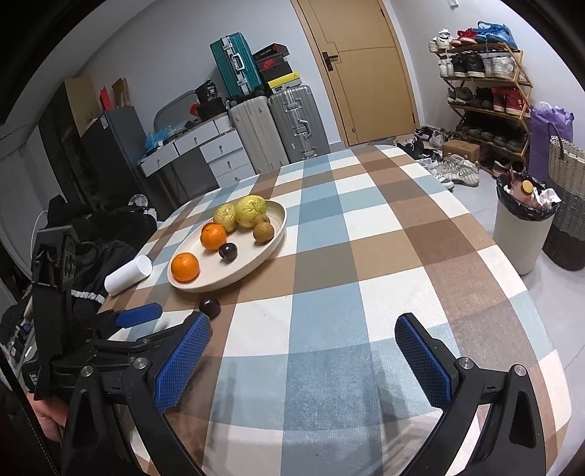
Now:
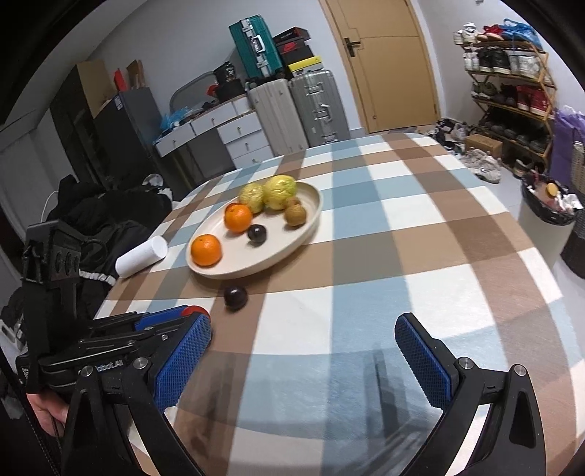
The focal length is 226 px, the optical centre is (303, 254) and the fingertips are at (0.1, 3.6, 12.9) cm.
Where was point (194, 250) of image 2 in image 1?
[174, 268]
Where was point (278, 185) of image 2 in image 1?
[248, 205]
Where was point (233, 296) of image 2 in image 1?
[207, 307]
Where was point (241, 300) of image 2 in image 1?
[214, 310]
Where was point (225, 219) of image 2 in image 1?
[201, 238]
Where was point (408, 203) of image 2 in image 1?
[369, 213]
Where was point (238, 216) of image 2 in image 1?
[213, 235]
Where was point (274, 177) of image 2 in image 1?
[246, 197]
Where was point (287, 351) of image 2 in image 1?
[252, 353]
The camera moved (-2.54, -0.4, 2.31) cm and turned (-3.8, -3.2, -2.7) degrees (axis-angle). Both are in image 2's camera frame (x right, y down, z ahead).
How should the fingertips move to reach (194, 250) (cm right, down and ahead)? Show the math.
In image 1: (174, 268)
Lens distortion: too large to triangulate
Depth ≈ 26.1 cm
Right of the camera ≈ -13.8 cm
Down from the camera ≈ -0.4 cm
Offset = (right, down, depth) - fingertips = (-13.8, -0.4, 26.1) - (0.1, 3.6, 12.9) = (-13.9, -4.0, 13.2) cm
Between the fingers? no
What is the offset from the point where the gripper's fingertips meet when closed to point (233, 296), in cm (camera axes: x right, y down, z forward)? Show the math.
In image 1: (207, 307)
Lens distortion: too large to triangulate
Depth ≈ 20.5 cm
Right of the camera ≈ -6.6 cm
Down from the camera ≈ 4.1 cm
Offset = (right, down, depth) - fingertips = (-6.6, 4.1, 20.5) - (0.1, 3.6, 12.9) = (-6.7, 0.5, 7.6) cm
Between the fingers? no
